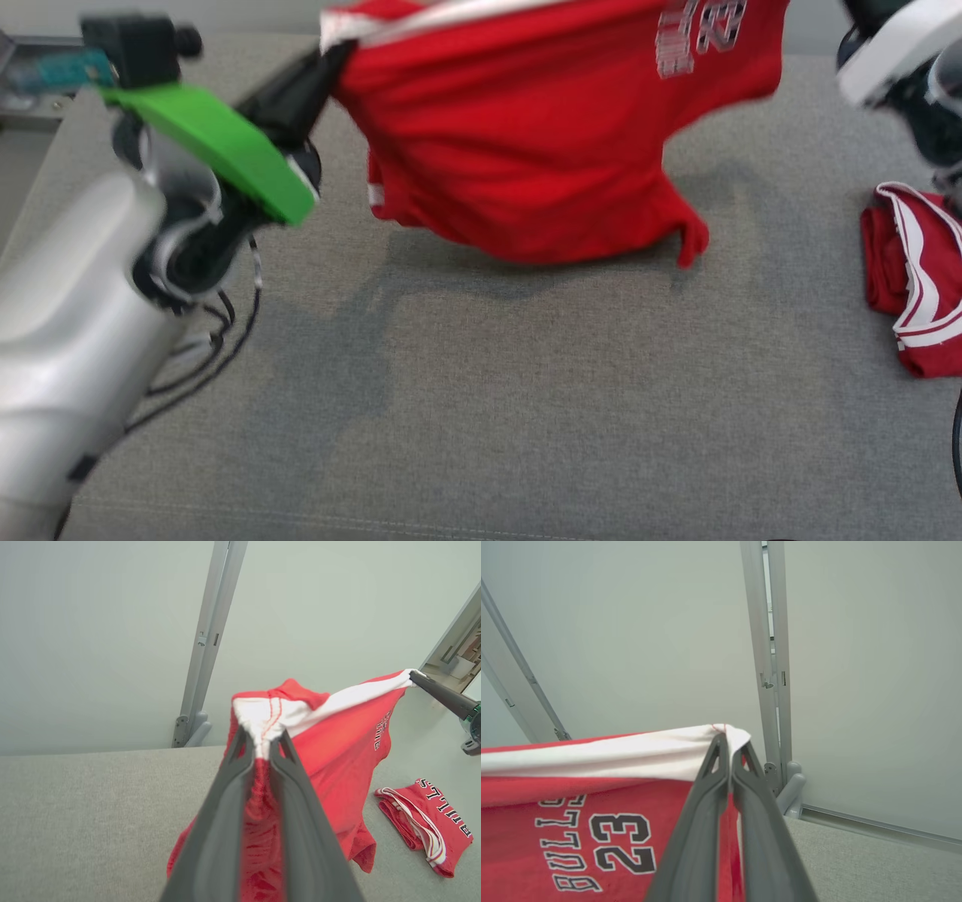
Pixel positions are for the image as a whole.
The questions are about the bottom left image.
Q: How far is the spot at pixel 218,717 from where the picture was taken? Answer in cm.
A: about 83.6 cm
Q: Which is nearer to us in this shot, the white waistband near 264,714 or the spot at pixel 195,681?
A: the white waistband near 264,714
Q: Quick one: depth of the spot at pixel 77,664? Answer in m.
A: about 0.565 m
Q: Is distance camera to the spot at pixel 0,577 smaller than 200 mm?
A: no
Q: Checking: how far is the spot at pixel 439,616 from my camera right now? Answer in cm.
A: about 88.4 cm
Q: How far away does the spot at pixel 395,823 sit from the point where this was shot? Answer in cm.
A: about 45.0 cm
